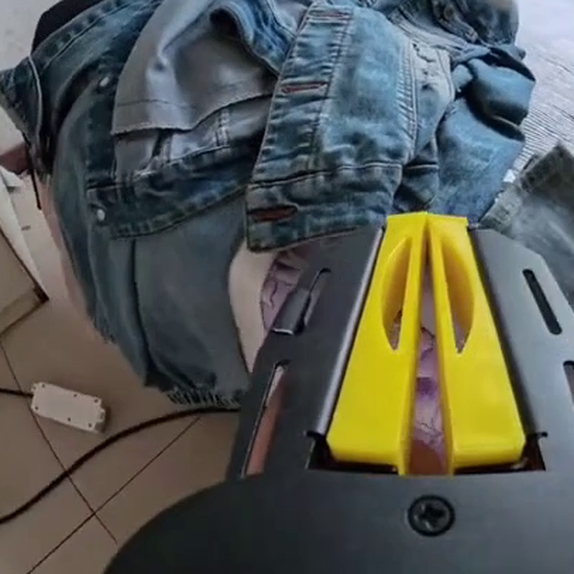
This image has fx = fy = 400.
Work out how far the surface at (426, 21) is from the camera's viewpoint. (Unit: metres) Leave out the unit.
0.538

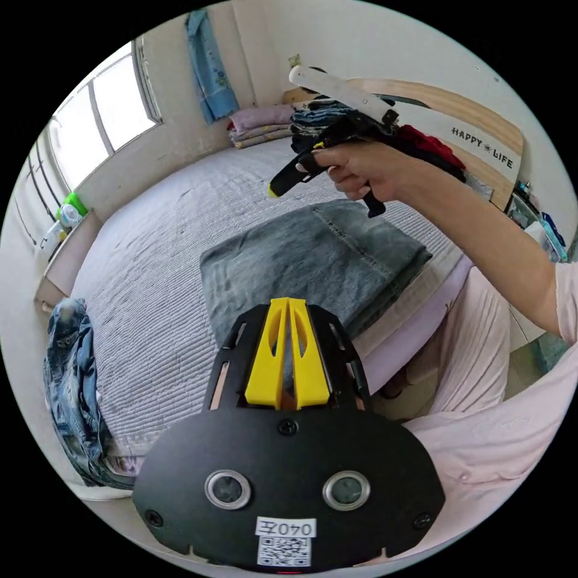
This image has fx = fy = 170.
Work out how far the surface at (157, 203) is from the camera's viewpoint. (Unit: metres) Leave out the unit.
0.822

